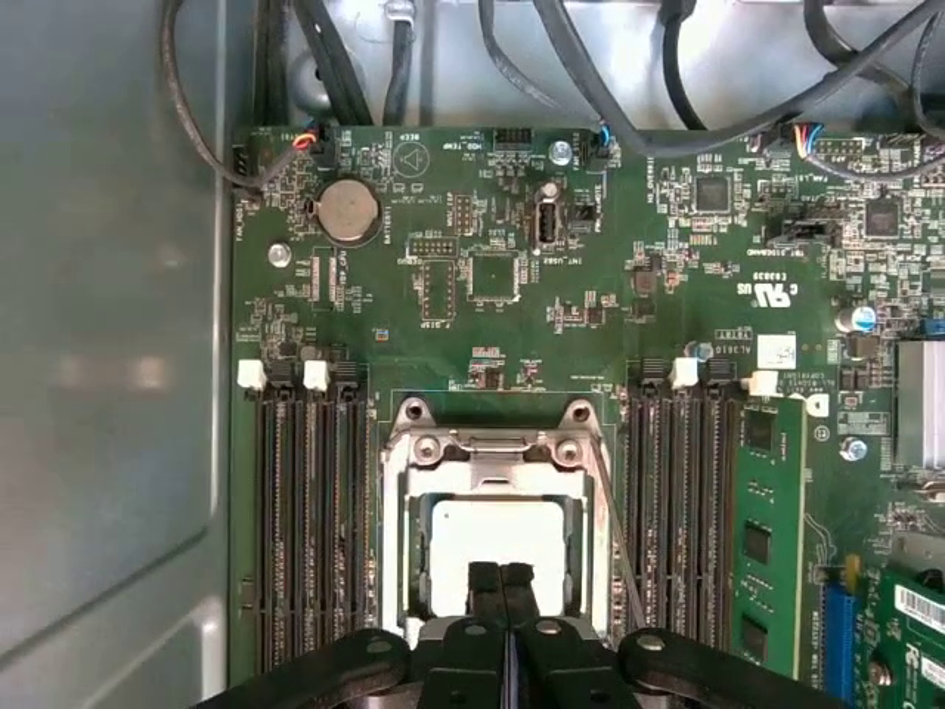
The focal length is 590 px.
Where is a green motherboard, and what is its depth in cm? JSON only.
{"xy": [727, 299], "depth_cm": 19.7}
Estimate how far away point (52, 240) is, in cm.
11.7
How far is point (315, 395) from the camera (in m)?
0.19
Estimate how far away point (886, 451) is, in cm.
19.7
